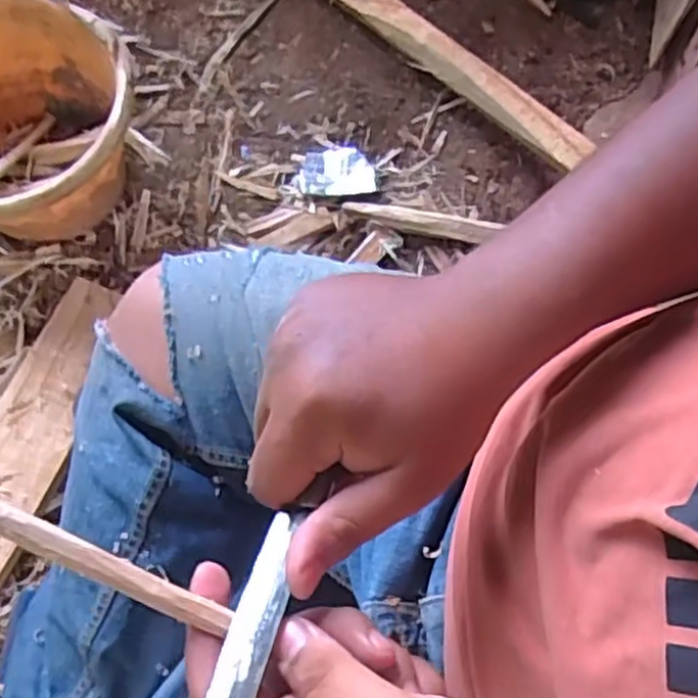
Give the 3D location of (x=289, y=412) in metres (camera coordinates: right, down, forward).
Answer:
(-0.022, 0.025, 0.283)

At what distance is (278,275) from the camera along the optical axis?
564mm

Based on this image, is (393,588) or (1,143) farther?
(1,143)

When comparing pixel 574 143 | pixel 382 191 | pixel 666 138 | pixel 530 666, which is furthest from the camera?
pixel 382 191

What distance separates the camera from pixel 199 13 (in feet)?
3.251

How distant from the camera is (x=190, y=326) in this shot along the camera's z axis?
55.7 centimetres

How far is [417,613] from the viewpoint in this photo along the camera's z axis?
17.62 inches

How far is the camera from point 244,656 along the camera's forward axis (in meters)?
0.261

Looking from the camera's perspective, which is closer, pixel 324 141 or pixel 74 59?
pixel 74 59

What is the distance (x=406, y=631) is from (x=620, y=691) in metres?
0.188

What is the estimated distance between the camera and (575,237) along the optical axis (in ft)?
1.078

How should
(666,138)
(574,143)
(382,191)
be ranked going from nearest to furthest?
1. (666,138)
2. (574,143)
3. (382,191)

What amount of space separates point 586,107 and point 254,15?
425mm

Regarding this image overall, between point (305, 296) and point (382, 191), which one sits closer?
point (305, 296)

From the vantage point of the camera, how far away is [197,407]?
0.550 m

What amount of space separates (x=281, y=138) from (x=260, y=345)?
460mm

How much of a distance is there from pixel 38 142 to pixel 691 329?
2.615 feet

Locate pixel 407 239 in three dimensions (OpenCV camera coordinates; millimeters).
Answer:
(68, -123, 861)

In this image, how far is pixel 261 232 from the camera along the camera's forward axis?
886 mm

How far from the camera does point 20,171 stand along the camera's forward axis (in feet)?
3.038

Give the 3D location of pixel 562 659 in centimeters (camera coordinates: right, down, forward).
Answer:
(8.7, 12.7, 28.8)

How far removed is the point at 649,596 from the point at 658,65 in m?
0.738

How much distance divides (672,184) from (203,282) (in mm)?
349
